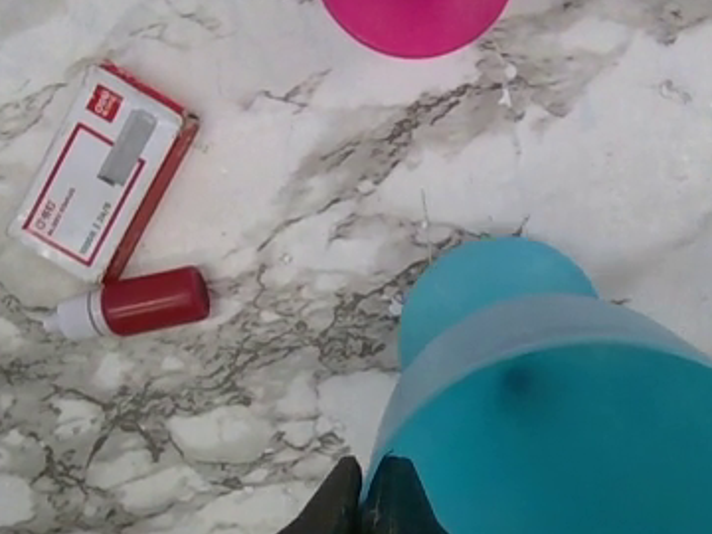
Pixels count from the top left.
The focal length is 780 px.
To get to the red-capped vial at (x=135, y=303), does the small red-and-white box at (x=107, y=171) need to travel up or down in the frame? down
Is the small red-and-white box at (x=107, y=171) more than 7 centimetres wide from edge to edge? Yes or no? no
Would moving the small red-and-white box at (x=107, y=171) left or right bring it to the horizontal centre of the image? right
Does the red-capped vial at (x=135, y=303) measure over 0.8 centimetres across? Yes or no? yes
